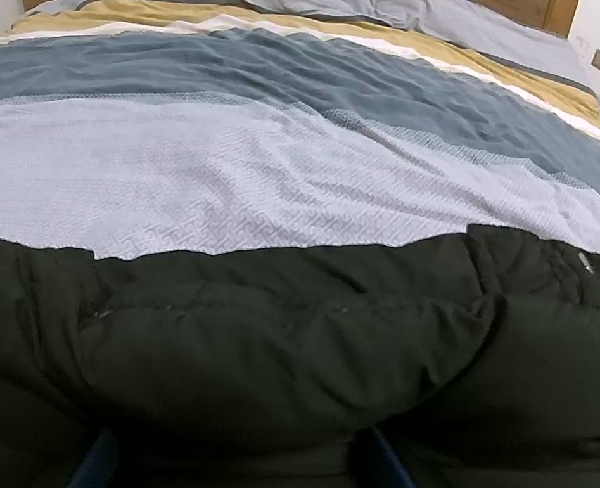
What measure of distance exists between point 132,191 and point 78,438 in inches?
7.70

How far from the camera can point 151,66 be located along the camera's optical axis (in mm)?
449

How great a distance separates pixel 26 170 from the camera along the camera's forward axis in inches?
10.11

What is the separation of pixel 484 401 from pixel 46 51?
0.718 m

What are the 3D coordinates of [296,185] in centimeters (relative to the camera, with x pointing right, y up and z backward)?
(-0.2, 4.4, -29.2)

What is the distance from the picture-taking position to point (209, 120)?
1.136ft

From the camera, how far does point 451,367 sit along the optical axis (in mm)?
98

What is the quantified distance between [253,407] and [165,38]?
0.637 m

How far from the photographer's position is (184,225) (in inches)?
9.31

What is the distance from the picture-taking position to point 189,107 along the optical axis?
36.5cm

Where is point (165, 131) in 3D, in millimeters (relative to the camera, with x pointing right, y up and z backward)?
(-114, 103, -321)

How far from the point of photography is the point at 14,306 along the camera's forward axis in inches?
3.53

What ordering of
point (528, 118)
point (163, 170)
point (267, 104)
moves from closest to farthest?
1. point (163, 170)
2. point (267, 104)
3. point (528, 118)

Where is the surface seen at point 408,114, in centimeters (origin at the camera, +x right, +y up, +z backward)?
(13.1, 15.6, -43.5)

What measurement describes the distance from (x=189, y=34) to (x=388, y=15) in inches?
19.43

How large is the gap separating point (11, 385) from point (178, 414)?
52mm

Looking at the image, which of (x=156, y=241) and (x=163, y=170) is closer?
(x=156, y=241)

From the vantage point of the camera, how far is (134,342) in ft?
0.300

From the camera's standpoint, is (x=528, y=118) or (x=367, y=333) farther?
(x=528, y=118)

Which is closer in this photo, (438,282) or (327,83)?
(438,282)

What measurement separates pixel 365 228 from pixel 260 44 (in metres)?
0.425

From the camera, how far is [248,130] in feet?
1.122

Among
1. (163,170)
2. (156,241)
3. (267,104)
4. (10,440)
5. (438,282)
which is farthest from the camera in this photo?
(267,104)
